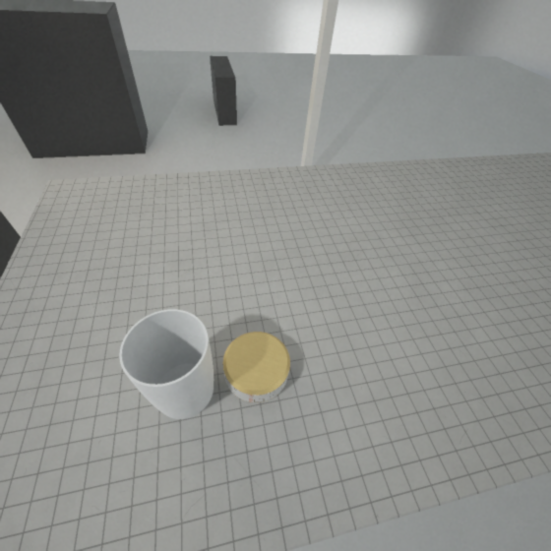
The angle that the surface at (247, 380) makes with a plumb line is 90 deg.
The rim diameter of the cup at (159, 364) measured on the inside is 3 inches.
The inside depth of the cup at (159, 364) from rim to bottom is 5 inches.
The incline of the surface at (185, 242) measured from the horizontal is 0 deg.
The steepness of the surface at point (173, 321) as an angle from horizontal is 90 deg.
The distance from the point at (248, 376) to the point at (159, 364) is 4 inches.
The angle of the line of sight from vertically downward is 41 deg.
